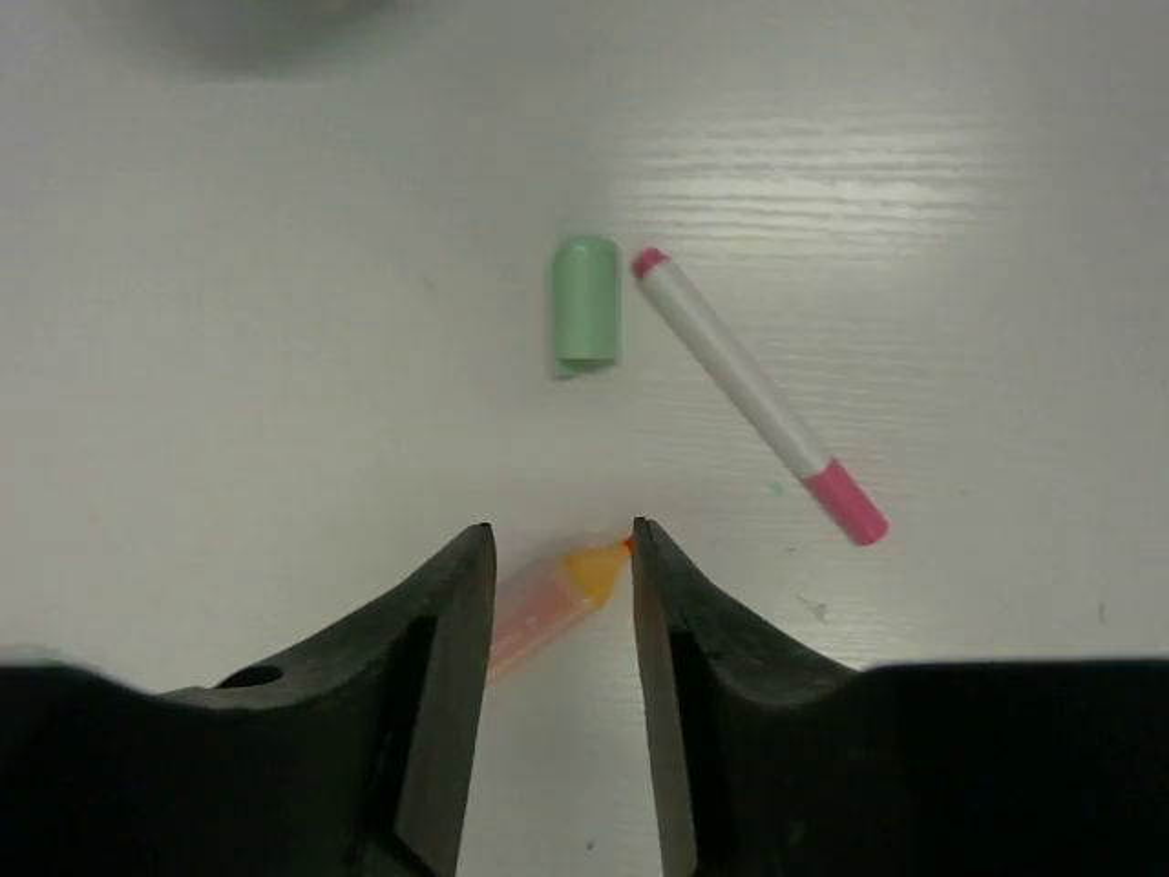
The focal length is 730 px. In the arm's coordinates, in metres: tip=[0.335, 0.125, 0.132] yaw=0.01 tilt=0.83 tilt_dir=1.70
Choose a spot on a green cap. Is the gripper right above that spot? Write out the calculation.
Green cap: pixel (587, 265)
Where the gripper would land: (614, 482)
Gap right in the picture: about -0.007 m
Gap up in the picture: about 0.073 m
Picture right, in the arm's axes = (cos(yaw), sin(yaw)) = (cos(0.01), sin(0.01)) = (1.000, 0.010)
Picture up, in the arm's axes = (-sin(yaw), cos(yaw)) = (-0.010, 1.000)
Move = gap right * picture right + gap up * picture up = -0.007 * (1.000, 0.010) + 0.073 * (-0.010, 1.000) = (-0.008, 0.073) m
Goal = tip + move = (0.335, 0.125) + (-0.008, 0.073) = (0.327, 0.198) m
Length of the move = sqrt((-0.008)^2 + 0.073^2) = 0.073 m
Lined up (within 0.02 m)? 0.073 >= 0.02, so no
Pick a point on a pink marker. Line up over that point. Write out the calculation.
Pink marker: pixel (667, 287)
Where the gripper would land: (614, 482)
Gap right in the picture: about 0.019 m
Gap up in the picture: about 0.067 m
Picture right, in the arm's axes = (cos(yaw), sin(yaw)) = (cos(0.01), sin(0.01)) = (1.000, 0.010)
Picture up, in the arm's axes = (-sin(yaw), cos(yaw)) = (-0.010, 1.000)
Move = gap right * picture right + gap up * picture up = 0.019 * (1.000, 0.010) + 0.067 * (-0.010, 1.000) = (0.018, 0.067) m
Goal = tip + move = (0.335, 0.125) + (0.018, 0.067) = (0.353, 0.192) m
Length of the move = sqrt(0.018^2 + 0.067^2) = 0.069 m
Lined up before moving (within 0.02 m)? 0.069 >= 0.02, so no
